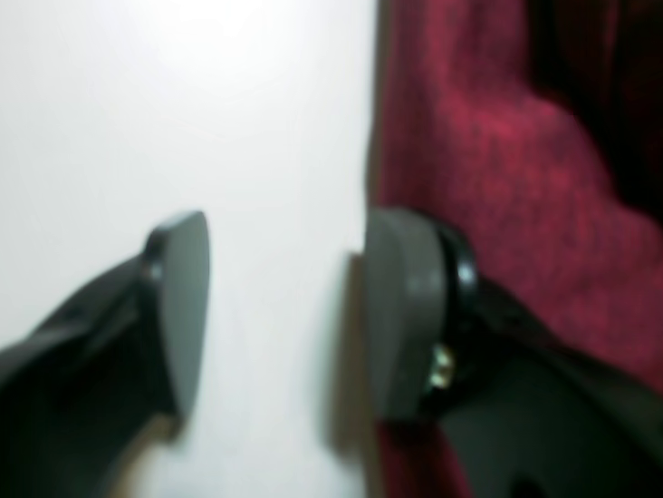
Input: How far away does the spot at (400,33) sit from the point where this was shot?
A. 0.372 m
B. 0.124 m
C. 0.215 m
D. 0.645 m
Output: B
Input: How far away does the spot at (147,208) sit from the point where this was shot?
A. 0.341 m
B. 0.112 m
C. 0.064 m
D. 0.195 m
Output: B
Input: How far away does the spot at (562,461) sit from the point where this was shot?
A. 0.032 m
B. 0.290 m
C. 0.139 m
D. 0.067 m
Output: D
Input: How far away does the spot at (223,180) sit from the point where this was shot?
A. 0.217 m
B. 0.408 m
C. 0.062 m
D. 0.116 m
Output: D
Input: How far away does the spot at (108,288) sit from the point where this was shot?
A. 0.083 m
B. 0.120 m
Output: A
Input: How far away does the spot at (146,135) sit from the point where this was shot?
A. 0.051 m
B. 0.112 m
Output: B
